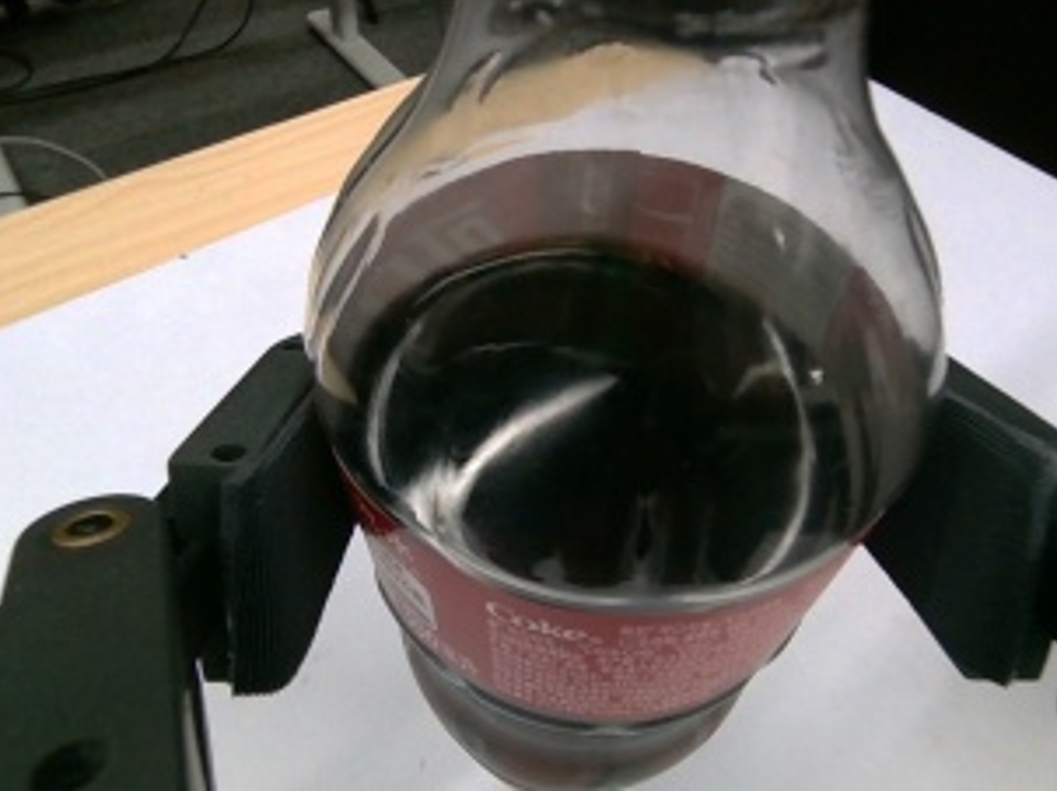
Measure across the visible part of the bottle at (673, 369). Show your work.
Actual size ≈ 6.4 cm
Edge pixels: (320, 369), (939, 369)
Size in the image = 939 − 320 = 619 px
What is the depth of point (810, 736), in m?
0.214
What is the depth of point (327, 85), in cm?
152.4
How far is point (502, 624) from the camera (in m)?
0.074
